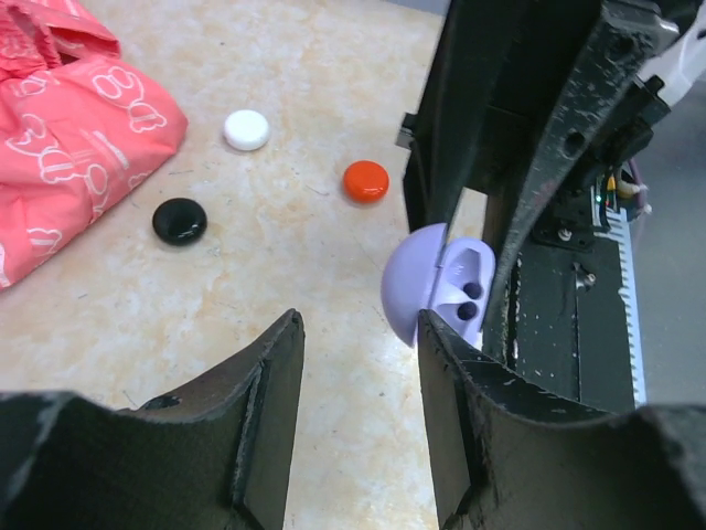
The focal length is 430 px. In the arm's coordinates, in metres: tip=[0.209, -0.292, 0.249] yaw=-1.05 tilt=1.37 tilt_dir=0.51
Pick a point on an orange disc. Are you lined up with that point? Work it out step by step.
Orange disc: at (366, 181)
Going straight down, the gripper lands at: (342, 423)
Gap right in the picture ≈ 0.018 m
Gap up in the picture ≈ 0.234 m
Picture right, in the arm's axes = (cos(yaw), sin(yaw)) = (cos(-1.05), sin(-1.05)) = (0.498, -0.867)
Picture up, in the arm's axes = (-sin(yaw), cos(yaw)) = (0.867, 0.498)
Move = gap right × picture right + gap up × picture up = 0.018 × (0.498, -0.867) + 0.234 × (0.867, 0.498) = (0.212, 0.101) m
Goal = tip + move = (0.209, -0.292) + (0.212, 0.101) = (0.421, -0.191) m
Length of the move = √(0.212² + 0.101²) = 0.235 m
Lined up (within 0.02 m)? 0.235 ≥ 0.02, so no
